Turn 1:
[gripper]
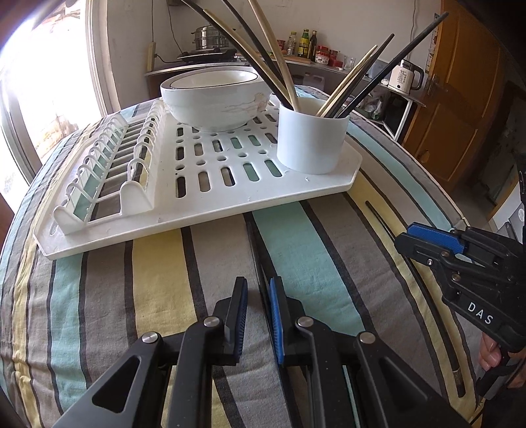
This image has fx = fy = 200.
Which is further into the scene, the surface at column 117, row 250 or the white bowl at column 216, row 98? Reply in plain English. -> The white bowl at column 216, row 98 is further.
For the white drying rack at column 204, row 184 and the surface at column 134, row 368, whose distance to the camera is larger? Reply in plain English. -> The white drying rack at column 204, row 184 is deeper.
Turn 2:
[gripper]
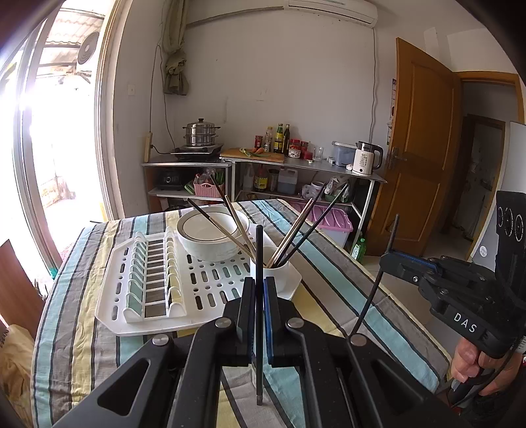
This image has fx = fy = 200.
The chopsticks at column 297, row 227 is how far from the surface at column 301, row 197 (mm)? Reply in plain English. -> Just about 1364 millimetres.
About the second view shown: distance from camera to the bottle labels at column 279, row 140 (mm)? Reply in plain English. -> Around 1556 millimetres.
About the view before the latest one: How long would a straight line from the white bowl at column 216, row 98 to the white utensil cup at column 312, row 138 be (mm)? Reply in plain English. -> Around 110 millimetres, point to point.
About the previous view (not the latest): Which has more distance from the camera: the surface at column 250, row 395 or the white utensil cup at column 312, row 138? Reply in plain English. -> My answer is the white utensil cup at column 312, row 138.
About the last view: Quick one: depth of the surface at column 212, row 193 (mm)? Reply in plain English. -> Approximately 1428 millimetres.
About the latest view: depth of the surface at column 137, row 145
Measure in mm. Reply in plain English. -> That's 1206 millimetres.
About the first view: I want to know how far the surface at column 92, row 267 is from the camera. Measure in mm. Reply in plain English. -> About 125 millimetres from the camera.
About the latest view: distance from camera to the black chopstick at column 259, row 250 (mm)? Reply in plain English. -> 127 millimetres from the camera.
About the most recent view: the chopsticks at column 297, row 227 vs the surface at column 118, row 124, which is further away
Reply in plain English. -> The surface at column 118, row 124 is deeper.
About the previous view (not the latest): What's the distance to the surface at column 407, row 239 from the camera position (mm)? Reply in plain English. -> 129 millimetres or so.
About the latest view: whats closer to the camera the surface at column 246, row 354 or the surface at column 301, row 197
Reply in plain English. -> That would be the surface at column 246, row 354.
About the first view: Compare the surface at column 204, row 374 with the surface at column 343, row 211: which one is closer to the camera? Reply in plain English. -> The surface at column 204, row 374, it seems.
